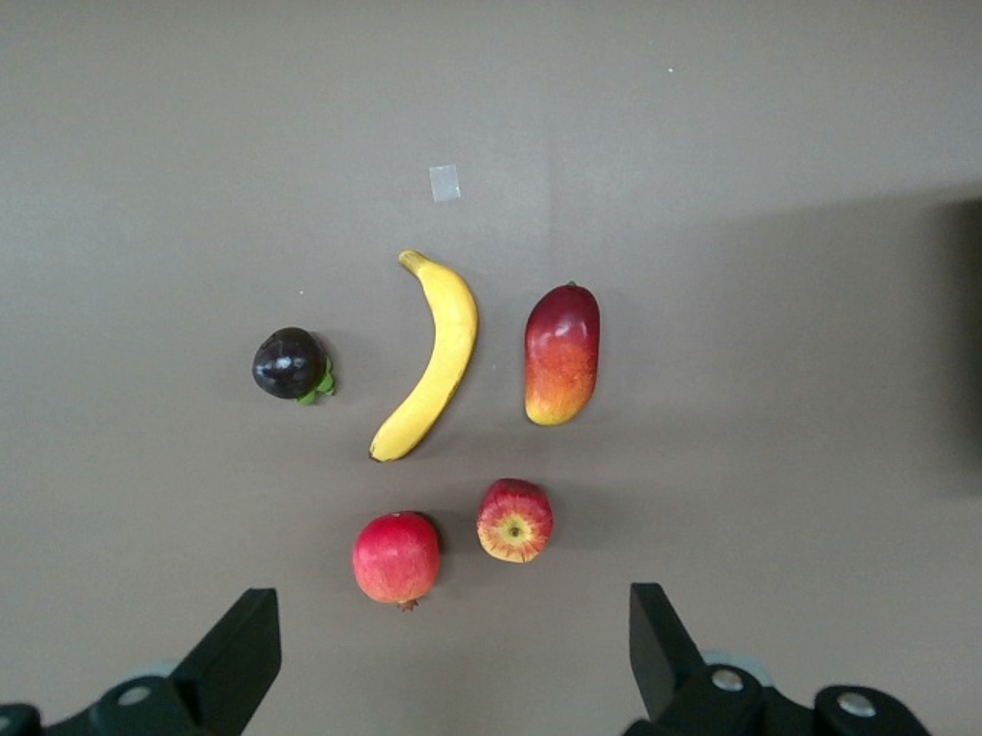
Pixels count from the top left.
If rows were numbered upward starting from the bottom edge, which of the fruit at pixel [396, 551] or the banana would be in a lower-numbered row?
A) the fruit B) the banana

A

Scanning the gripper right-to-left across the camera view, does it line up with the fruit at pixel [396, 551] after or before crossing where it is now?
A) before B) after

B

